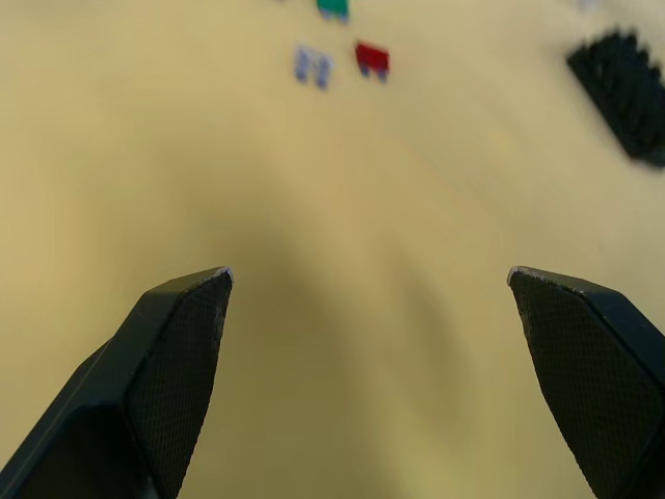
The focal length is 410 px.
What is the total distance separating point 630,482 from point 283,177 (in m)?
0.132

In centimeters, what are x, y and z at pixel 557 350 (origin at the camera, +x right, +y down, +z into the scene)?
(4.6, 2.0, 8.2)

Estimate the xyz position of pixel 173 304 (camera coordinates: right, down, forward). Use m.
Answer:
(-0.028, 0.009, 0.071)

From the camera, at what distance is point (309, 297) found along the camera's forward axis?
138 millimetres

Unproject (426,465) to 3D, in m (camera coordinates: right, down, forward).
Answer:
(0.029, 0.066, 0.125)

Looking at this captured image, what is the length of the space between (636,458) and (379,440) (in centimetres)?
7.6

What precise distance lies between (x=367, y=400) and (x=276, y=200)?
0.077 metres

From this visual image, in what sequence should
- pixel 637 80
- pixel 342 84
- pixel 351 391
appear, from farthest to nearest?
pixel 637 80, pixel 342 84, pixel 351 391

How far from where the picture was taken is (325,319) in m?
0.137

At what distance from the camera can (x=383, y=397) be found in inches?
5.19

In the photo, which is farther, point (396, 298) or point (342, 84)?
point (342, 84)

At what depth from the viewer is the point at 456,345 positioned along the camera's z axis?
14.9 centimetres

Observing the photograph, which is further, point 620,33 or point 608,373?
point 620,33

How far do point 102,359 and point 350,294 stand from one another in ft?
0.310

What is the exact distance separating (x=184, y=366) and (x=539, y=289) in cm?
7.3

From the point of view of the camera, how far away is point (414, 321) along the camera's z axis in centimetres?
14.9

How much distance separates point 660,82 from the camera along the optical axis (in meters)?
0.278

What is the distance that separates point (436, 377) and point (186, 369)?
0.312 feet

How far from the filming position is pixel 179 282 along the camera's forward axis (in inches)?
3.28

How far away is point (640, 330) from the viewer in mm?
64

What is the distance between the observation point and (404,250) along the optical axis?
16.4cm

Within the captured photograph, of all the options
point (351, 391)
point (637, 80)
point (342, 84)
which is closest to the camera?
point (351, 391)

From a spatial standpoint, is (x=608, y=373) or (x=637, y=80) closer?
(x=608, y=373)
